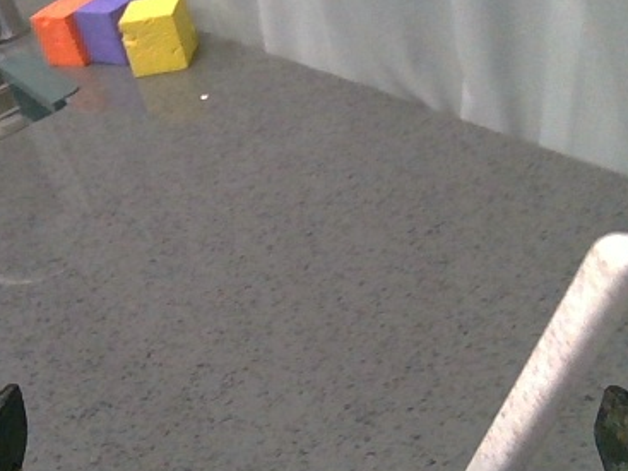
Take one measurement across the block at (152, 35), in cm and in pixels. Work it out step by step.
True size ~ 7.4 cm
Edge pixels: (123, 43), (193, 25)
Apparent size = sqrt((193 - 123)**2 + (43 - 25)**2) = 72 px
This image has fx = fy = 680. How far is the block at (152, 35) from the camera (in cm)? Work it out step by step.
Distance from the camera = focal length * true size / apparent size = 680 * 7.4 / 72 = 69.9 cm
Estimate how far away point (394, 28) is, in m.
0.522
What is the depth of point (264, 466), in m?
0.318
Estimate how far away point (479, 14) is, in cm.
45.4
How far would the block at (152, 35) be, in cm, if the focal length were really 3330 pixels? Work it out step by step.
Distance from the camera = focal length * true size / apparent size = 3330 * 7.4 / 72 = 342.2 cm
